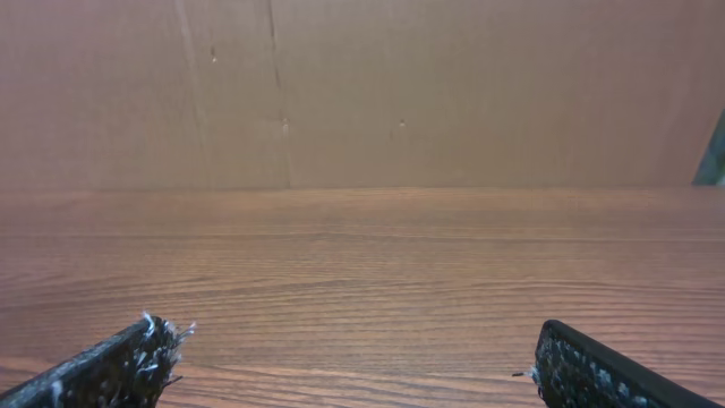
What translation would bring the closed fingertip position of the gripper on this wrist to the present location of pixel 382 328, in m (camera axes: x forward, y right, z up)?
(0.248, 0.022, -0.083)

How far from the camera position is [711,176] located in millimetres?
584

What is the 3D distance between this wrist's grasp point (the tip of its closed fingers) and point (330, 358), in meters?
0.240

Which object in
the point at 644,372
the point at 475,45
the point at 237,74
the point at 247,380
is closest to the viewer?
the point at 644,372

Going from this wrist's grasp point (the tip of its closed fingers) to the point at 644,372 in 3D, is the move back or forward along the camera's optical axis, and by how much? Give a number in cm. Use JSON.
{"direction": "back", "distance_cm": 2.9}

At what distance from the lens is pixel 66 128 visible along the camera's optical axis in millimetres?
641

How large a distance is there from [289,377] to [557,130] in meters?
0.527

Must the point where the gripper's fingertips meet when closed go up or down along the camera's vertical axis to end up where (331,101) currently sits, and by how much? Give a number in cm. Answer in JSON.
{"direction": "up", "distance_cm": 19.5}

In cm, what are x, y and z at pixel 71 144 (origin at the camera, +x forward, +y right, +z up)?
(65.3, -51.5, 10.3)

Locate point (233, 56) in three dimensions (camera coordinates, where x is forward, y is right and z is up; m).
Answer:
(0.568, -0.194, 0.226)

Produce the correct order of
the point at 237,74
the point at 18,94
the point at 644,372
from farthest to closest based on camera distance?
1. the point at 18,94
2. the point at 237,74
3. the point at 644,372

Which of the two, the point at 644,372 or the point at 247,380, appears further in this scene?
the point at 247,380

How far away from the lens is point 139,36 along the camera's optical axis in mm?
567

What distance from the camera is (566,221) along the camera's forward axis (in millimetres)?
504

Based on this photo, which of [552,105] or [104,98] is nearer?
[552,105]

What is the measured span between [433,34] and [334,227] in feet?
1.027

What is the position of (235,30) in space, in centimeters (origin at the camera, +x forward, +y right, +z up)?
(55.2, -18.7, 26.0)

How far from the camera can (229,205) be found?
1.963 ft

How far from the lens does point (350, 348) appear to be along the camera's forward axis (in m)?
0.322

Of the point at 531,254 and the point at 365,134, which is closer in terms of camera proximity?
the point at 531,254

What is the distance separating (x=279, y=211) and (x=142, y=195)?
28.1 cm

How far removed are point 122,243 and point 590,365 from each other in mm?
570

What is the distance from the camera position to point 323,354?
1.044ft

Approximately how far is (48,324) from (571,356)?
46.5 cm

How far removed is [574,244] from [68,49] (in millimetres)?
801

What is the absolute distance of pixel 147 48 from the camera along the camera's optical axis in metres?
0.573

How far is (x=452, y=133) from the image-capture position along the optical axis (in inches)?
23.24
